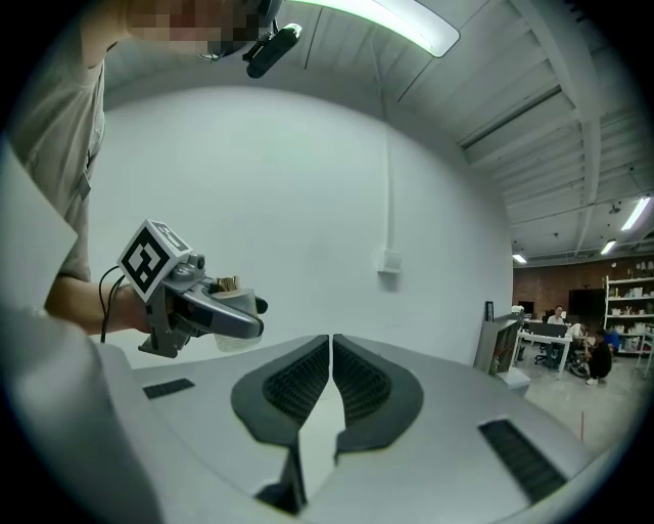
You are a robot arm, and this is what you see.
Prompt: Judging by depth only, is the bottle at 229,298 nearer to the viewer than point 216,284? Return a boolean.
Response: True

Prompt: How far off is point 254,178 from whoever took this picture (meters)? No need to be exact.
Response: Point 254,178 sits about 0.50 m away.

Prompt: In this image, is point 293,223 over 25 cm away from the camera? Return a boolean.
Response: True

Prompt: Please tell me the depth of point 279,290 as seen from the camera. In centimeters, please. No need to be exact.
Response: 49 cm, roughly.

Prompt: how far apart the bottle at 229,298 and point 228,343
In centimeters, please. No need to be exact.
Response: 6 cm or so.

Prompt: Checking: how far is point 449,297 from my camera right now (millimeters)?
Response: The depth is 712 mm.

